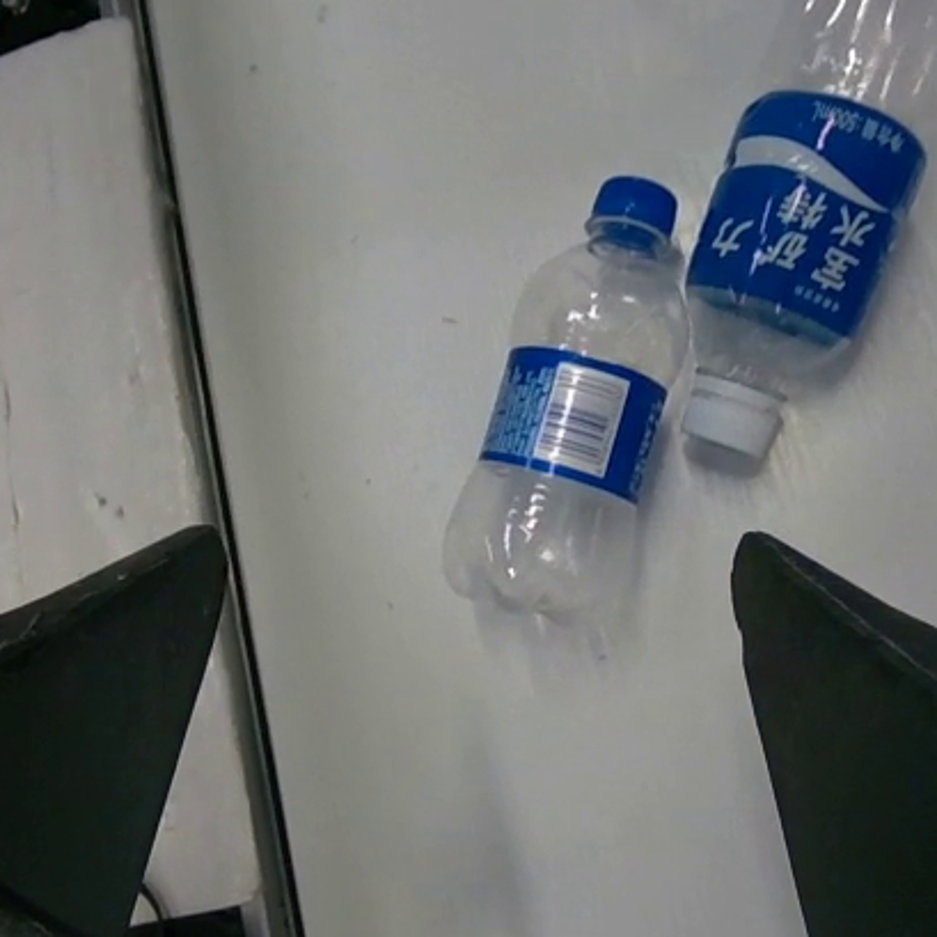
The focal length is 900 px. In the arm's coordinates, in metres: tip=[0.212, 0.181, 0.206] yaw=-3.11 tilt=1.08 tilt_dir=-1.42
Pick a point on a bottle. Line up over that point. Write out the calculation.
Bottle: at (541, 539)
Going straight down, the gripper lands at: (595, 582)
Gap right in the picture ≈ -0.015 m
Gap up in the picture ≈ 0.012 m
Picture right, in the arm's axes = (cos(yaw), sin(yaw)) = (cos(-3.11), sin(-3.11)) = (-1.000, -0.032)
Picture up, in the arm's axes = (-sin(yaw), cos(yaw)) = (0.032, -1.000)
Move = gap right * picture right + gap up * picture up = -0.015 * (-1.000, -0.032) + 0.012 * (0.032, -1.000) = (0.015, -0.012) m
Goal = tip + move = (0.212, 0.181) + (0.015, -0.012) = (0.227, 0.169) m
Length of the move = sqrt(0.015^2 + (-0.012)^2) = 0.019 m
Already lined up (within 0.02 m)? 0.019 < 0.02, so yes
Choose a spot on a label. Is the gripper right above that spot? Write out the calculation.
Label: at (576, 418)
Going straight down, the gripper lands at: (595, 582)
Gap right in the picture ≈ -0.003 m
Gap up in the picture ≈ 0.051 m
Picture right, in the arm's axes = (cos(yaw), sin(yaw)) = (cos(-3.11), sin(-3.11)) = (-1.000, -0.032)
Picture up, in the arm's axes = (-sin(yaw), cos(yaw)) = (0.032, -1.000)
Move = gap right * picture right + gap up * picture up = -0.003 * (-1.000, -0.032) + 0.051 * (0.032, -1.000) = (0.005, -0.051) m
Goal = tip + move = (0.212, 0.181) + (0.005, -0.051) = (0.217, 0.130) m
Length of the move = sqrt(0.005^2 + (-0.051)^2) = 0.051 m
Lined up (within 0.02 m)? 0.051 >= 0.02, so no
